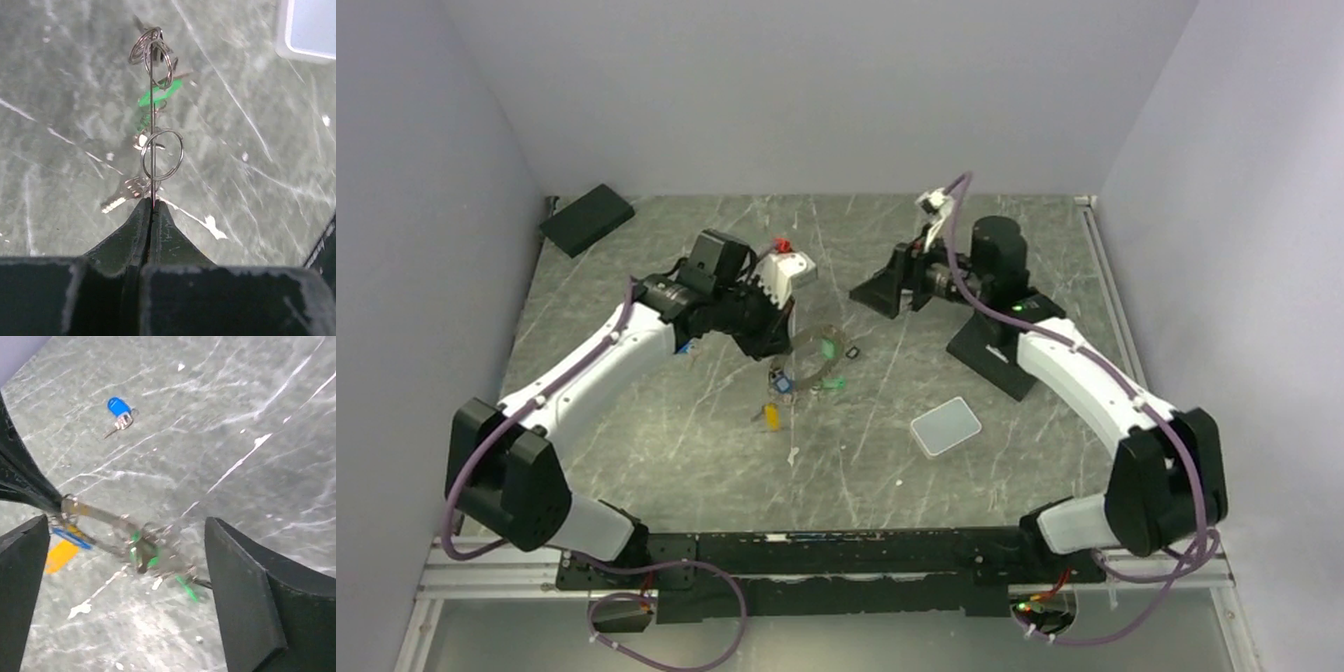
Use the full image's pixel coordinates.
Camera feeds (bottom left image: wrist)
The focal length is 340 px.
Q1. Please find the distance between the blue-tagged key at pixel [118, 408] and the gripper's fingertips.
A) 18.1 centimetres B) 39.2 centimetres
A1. B) 39.2 centimetres

